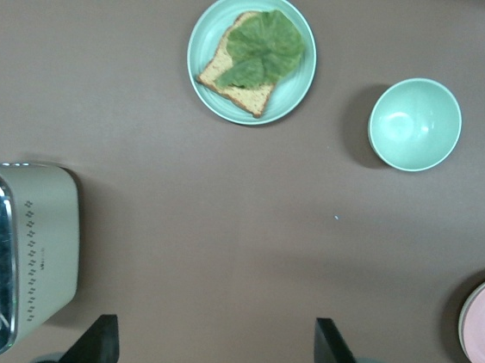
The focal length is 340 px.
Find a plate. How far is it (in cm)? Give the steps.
Location: (209, 29)
Opposite edges: (187, 62), (315, 62)
Apparent span = 315 − 187 = 128 px
Physical span ≈ 20.1 cm
Distance from the camera = focal length × physical span / apparent span = 340 × 20.1 / 128 = 53.4 cm
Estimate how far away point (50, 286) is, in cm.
49.4
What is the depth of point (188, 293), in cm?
59.3
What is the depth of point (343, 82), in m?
0.54
